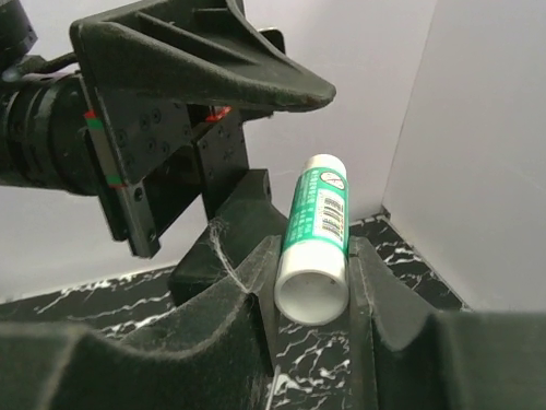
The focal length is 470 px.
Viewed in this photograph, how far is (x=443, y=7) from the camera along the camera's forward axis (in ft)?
2.422

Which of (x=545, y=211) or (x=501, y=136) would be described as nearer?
(x=545, y=211)

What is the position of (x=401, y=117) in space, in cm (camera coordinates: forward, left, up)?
(86.3, -24.2, 16.4)

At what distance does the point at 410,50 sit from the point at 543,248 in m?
0.390

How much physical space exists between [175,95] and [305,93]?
45 millimetres

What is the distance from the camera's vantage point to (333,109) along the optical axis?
0.786 meters

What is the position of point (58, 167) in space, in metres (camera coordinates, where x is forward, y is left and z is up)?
(0.223, 0.093, 0.017)

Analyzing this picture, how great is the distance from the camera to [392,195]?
0.944m

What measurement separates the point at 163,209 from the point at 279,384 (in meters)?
0.454

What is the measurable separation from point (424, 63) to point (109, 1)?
0.511m

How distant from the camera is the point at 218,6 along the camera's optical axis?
217 mm

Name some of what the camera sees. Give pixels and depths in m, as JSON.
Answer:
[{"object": "green-and-white glue stick", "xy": [319, 219], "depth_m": 0.136}]

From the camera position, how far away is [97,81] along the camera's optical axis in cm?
16.7

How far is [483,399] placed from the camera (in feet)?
0.098

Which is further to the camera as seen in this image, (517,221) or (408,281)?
(408,281)

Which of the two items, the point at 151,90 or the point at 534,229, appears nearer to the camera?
the point at 151,90

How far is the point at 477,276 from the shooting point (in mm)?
768

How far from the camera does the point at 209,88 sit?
5.95 inches
